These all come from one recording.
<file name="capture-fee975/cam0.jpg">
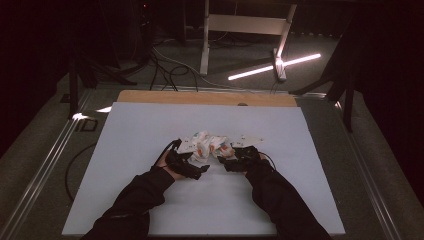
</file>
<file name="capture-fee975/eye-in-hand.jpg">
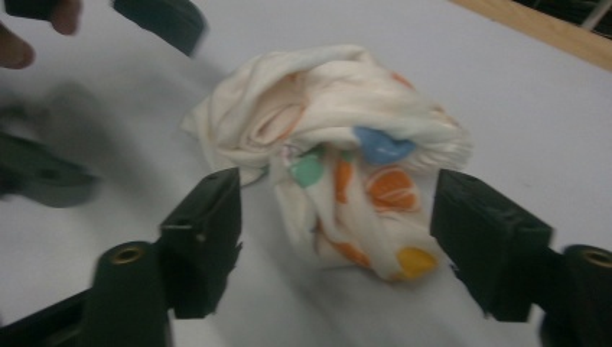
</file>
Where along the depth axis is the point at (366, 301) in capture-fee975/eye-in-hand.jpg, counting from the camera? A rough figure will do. 14 cm.
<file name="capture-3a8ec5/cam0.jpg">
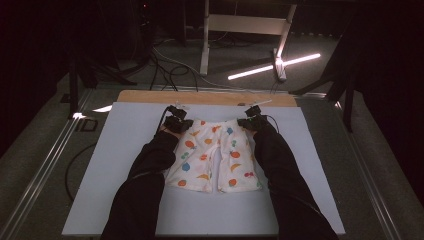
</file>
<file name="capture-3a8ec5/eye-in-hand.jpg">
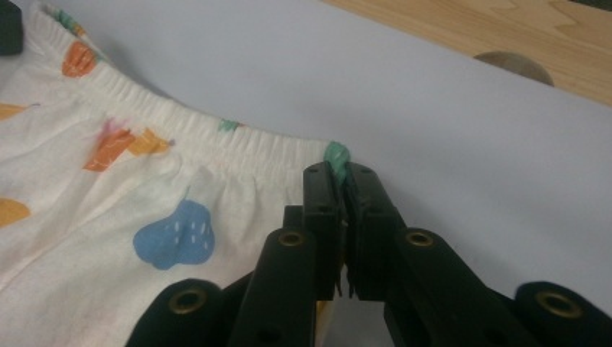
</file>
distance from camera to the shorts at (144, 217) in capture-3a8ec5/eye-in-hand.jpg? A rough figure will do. 11 cm.
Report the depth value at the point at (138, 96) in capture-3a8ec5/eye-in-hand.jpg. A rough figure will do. 15 cm.
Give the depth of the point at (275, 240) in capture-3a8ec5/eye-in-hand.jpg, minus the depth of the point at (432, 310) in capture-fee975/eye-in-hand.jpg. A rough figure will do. -7 cm.
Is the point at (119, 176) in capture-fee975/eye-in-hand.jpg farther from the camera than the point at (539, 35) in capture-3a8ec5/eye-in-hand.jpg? No.
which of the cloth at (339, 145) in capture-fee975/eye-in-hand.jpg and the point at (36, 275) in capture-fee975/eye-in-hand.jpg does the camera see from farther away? The point at (36, 275) in capture-fee975/eye-in-hand.jpg.
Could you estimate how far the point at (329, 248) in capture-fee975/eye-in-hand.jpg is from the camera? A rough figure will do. 13 cm.
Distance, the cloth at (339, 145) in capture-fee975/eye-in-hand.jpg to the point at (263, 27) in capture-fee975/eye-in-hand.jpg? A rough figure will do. 19 cm.
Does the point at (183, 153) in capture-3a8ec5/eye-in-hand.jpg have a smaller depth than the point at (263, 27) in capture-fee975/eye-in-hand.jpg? Yes.
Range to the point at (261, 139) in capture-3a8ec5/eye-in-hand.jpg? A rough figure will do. 13 cm.
